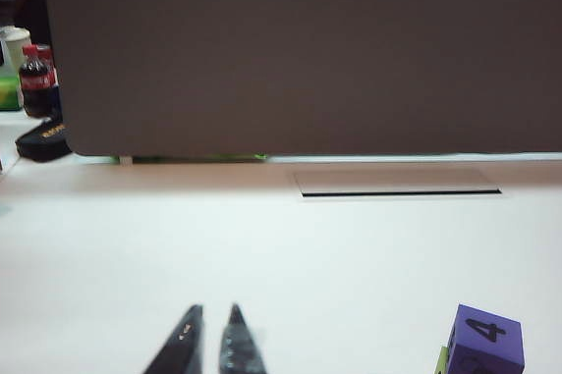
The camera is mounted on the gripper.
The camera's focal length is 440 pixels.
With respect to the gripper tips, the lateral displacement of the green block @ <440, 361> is 17.4 cm right.
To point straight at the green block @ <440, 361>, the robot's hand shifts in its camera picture down.
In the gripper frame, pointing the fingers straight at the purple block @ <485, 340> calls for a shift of 19.1 cm right and 23.6 cm down.
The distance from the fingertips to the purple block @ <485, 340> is 35.2 cm.
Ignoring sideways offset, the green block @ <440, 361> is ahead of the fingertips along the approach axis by 20.2 cm.
